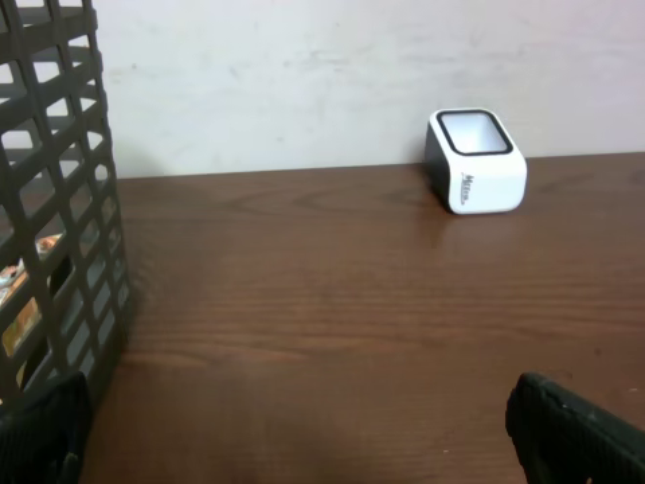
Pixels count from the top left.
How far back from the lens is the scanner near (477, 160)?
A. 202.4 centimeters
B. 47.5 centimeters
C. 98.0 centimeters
B. 47.5 centimeters
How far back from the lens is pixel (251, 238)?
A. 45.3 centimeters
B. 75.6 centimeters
A. 45.3 centimeters
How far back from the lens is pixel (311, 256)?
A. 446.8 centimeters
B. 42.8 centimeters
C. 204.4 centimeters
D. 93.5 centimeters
B. 42.8 centimeters
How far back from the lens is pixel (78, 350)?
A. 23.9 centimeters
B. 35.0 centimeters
A. 23.9 centimeters
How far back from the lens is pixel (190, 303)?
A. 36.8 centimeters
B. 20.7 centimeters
A. 36.8 centimeters
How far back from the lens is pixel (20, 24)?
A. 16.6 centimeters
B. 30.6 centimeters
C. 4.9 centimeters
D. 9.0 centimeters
A. 16.6 centimeters
